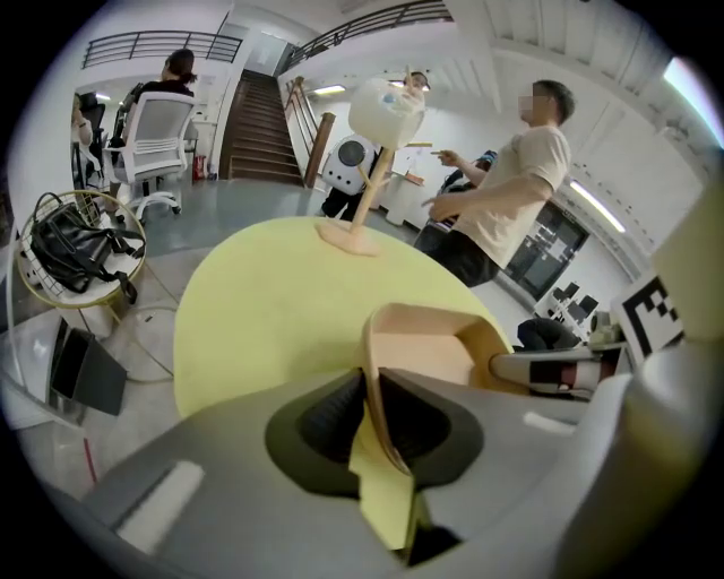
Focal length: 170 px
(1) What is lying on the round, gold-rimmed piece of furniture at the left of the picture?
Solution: It is a black bag with straps.
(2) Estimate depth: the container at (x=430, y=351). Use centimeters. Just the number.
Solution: 15.5
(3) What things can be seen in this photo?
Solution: There is a yellow table, a beige tray, a wooden stand with a whitish object at its top, a black bag, a white office chair, a staircase and some people.
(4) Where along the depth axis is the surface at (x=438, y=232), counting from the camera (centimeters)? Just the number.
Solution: 117.1
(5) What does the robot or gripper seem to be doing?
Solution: It seems to be gripping the edge of a beige tray at a yellow table.
